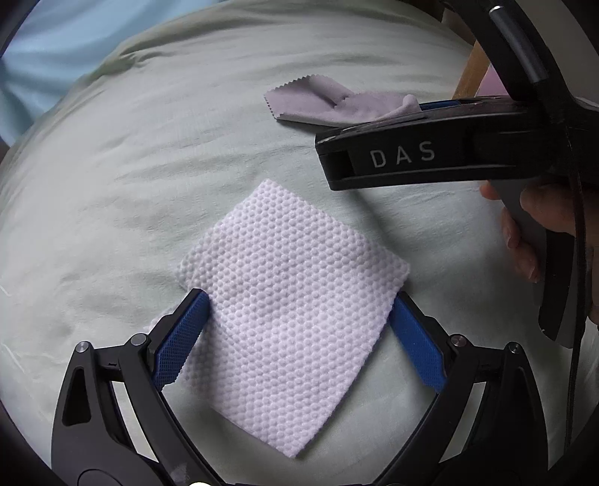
depth offset the pale green bedsheet near column 131, row 168 relative to the white dimpled cloth near column 288, row 314 (cm): 3.8
the pale green bedsheet near column 131, row 168 / the white dimpled cloth near column 288, row 314 distance (cm): 15.3
distance camera to the spot at pixel column 409, row 243 (cm): 11.4
depth to the spot at pixel column 225, row 123 (cm): 15.1
distance from camera to the spot at pixel column 173, row 320 (cm): 7.6
greater camera distance (the spot at pixel column 128, row 319, the spot at pixel column 266, row 154): spot at pixel column 266, row 154
distance from camera to the spot at pixel column 489, row 301 (cm): 9.8
